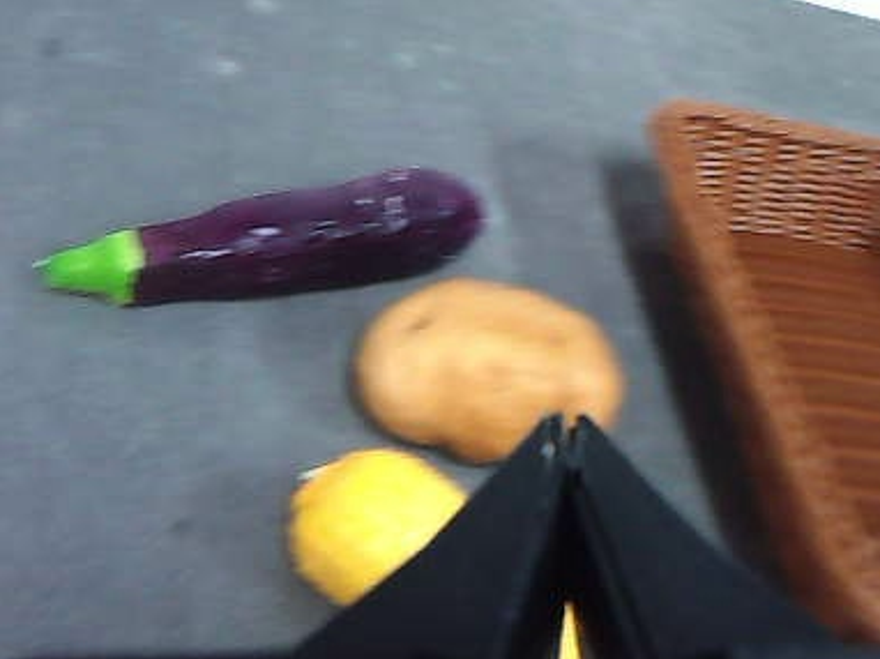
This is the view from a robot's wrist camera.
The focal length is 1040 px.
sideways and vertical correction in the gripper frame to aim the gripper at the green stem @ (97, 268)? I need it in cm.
16.1 centimeters left and 6.5 centimeters down
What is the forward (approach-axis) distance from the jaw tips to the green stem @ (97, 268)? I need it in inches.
8.7 inches
